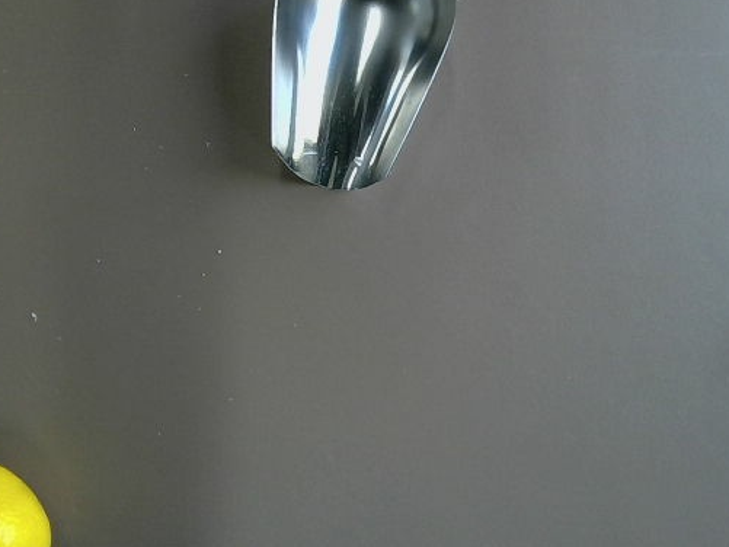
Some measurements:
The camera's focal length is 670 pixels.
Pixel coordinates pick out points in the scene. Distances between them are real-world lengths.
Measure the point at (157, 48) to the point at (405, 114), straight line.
My estimate is 0.151m.

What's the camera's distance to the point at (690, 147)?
The depth is 0.397m.

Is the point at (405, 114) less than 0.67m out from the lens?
yes

